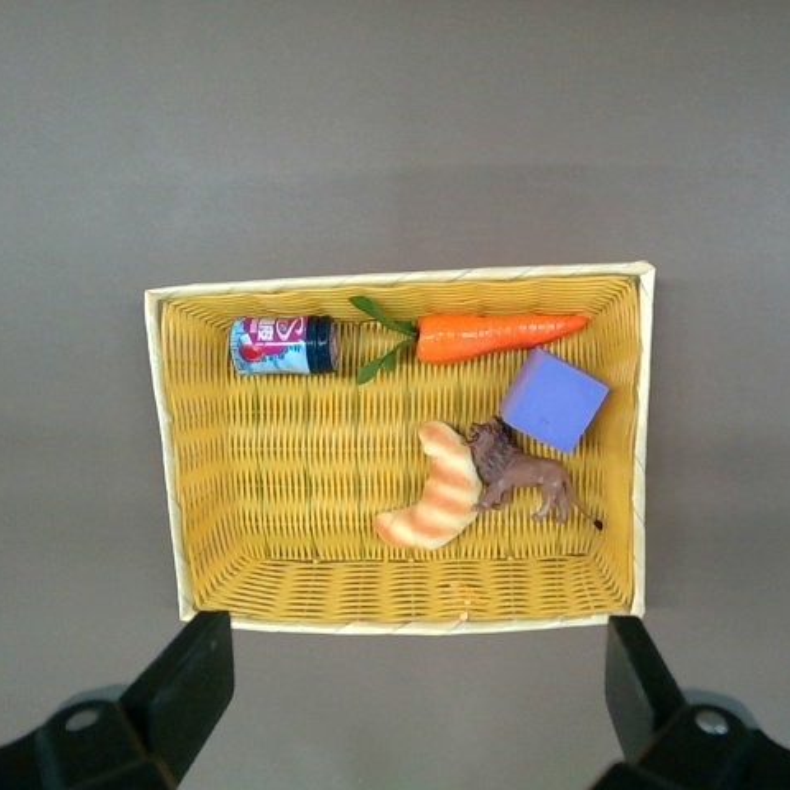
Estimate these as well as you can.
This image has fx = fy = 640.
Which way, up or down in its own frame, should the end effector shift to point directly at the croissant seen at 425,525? Shift down.
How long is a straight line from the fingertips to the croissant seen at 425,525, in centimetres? It's 38.0 centimetres.
